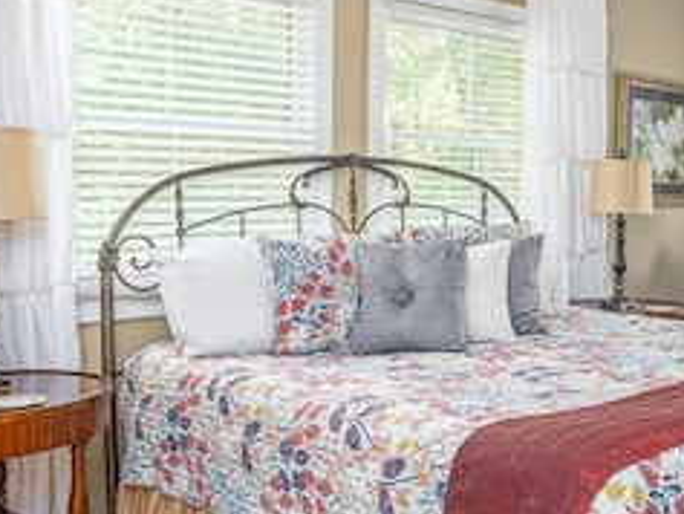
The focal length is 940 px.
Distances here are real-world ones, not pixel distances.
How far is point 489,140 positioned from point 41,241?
213 centimetres

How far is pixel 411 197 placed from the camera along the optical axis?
4284mm

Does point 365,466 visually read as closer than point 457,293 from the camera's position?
Yes

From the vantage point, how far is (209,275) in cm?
326

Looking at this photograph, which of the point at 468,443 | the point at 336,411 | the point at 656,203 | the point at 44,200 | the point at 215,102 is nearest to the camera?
the point at 468,443

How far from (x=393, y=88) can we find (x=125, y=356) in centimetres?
159

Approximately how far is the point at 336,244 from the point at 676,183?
301cm

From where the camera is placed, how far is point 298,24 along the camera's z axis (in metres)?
3.95

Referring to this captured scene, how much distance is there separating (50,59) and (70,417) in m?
1.20

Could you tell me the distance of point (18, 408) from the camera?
278cm

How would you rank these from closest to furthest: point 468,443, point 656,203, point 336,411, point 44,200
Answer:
point 468,443 < point 336,411 < point 44,200 < point 656,203

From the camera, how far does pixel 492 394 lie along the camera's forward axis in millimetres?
2496

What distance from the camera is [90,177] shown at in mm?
3588

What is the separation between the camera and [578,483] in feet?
5.93

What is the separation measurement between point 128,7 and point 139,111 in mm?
372

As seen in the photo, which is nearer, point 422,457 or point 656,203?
point 422,457

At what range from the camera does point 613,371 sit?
2.76 meters

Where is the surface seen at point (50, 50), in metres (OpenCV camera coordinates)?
(-0.91, -0.68, 3.31)

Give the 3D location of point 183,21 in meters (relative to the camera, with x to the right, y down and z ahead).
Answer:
(-0.56, -0.89, 3.70)

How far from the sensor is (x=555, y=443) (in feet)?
6.38

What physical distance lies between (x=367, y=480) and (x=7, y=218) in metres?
1.31

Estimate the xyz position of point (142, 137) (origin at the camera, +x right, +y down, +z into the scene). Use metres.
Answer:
(-0.69, -0.44, 3.67)

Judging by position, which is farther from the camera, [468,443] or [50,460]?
[50,460]
